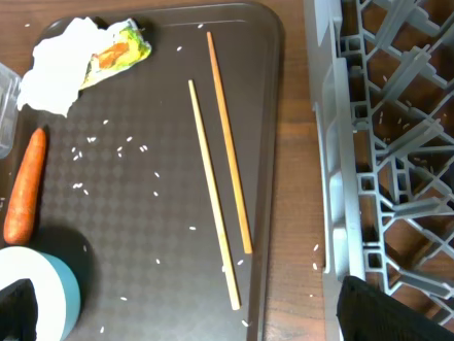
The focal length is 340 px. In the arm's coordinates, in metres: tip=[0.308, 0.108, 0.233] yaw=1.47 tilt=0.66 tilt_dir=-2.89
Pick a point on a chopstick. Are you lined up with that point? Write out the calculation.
Chopstick: pixel (231, 281)
Going straight down, the gripper lands at: (255, 263)
Gap right in the image ≈ -0.024 m
Gap up in the image ≈ -0.018 m
Image right, in the arm's axes = (cos(yaw), sin(yaw)) = (cos(1.47), sin(1.47)) = (0.101, 0.995)
Image up, in the arm's axes = (-sin(yaw), cos(yaw)) = (-0.995, 0.101)
Move = gap right × image right + gap up × image up = -0.024 × (0.101, 0.995) + (-0.018) × (-0.995, 0.101) = (0.015, -0.026) m
New position = tip + move = (0.308, 0.108) + (0.015, -0.026) = (0.323, 0.082) m
Distance to move = √(0.015² + (-0.026)²) = 0.030 m
Lined up (within 0.02 m)? 0.030 ≥ 0.02, so no
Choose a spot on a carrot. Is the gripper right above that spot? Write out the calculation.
Carrot: pixel (21, 216)
Going straight down, the gripper lands at: (255, 263)
Gap right in the image ≈ -0.253 m
Gap up in the image ≈ 0.047 m
Image right, in the arm's axes = (cos(yaw), sin(yaw)) = (cos(1.47), sin(1.47)) = (0.101, 0.995)
Image up, in the arm's axes = (-sin(yaw), cos(yaw)) = (-0.995, 0.101)
Move = gap right × image right + gap up × image up = -0.253 × (0.101, 0.995) + 0.047 × (-0.995, 0.101) = (-0.072, -0.247) m
New position = tip + move = (0.308, 0.108) + (-0.072, -0.247) = (0.236, -0.139) m
Distance to move = √((-0.072)² + (-0.247)²) = 0.257 m
Lined up (within 0.02 m)? 0.257 ≥ 0.02, so no
